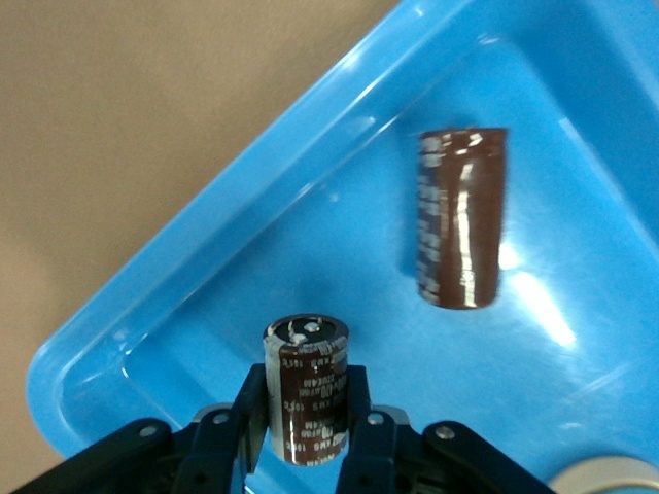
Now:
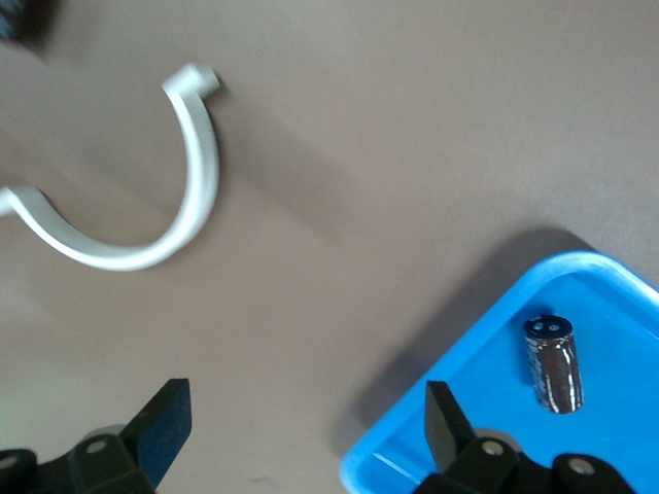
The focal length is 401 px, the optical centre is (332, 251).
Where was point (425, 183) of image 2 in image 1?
out of view
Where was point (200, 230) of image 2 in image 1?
out of view
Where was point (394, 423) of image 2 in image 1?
[137, 285]
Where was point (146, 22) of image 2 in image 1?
out of view
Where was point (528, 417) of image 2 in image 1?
[400, 340]
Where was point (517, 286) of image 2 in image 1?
out of view
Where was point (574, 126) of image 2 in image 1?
out of view
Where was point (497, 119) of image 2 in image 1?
out of view
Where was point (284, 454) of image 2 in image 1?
out of view
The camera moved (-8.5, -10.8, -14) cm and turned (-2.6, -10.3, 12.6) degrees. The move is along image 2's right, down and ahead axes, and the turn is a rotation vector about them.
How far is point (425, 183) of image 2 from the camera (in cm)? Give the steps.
Match in image 1: out of view, so can't triangulate
Estimated depth ≈ 26.2 cm
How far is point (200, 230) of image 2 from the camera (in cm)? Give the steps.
Match in image 1: out of view, so can't triangulate
Estimated depth ≈ 29.8 cm
